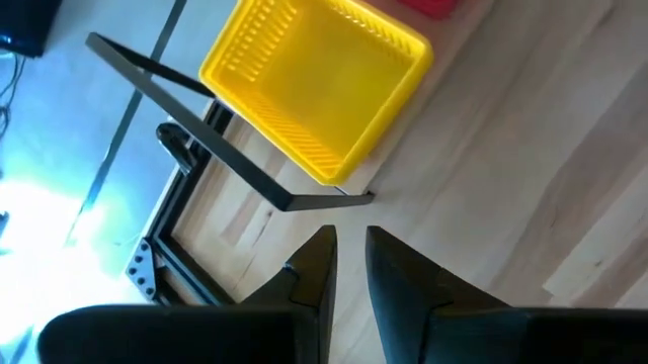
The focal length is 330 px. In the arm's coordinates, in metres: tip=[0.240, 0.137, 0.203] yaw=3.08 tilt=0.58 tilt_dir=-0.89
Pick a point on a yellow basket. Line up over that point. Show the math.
Yellow basket: pixel (315, 86)
Going straight down, the gripper lands at: (433, 219)
Gap right in the picture: about -0.094 m
Gap up in the picture: about 0.122 m
Picture right, in the arm's axes = (cos(yaw), sin(yaw)) = (cos(3.08), sin(3.08)) = (-0.998, 0.062)
Picture up, in the arm's axes = (-sin(yaw), cos(yaw)) = (-0.062, -0.998)
Move = gap right * picture right + gap up * picture up = -0.094 * (-0.998, 0.062) + 0.122 * (-0.062, -0.998) = (0.086, -0.128) m
Target = tip + move = (0.240, 0.137) + (0.086, -0.128) = (0.326, 0.009) m
Distance to move = sqrt(0.086^2 + (-0.128)^2) = 0.154 m
Lined up before moving (within 0.02 m)? 0.154 >= 0.02, so no
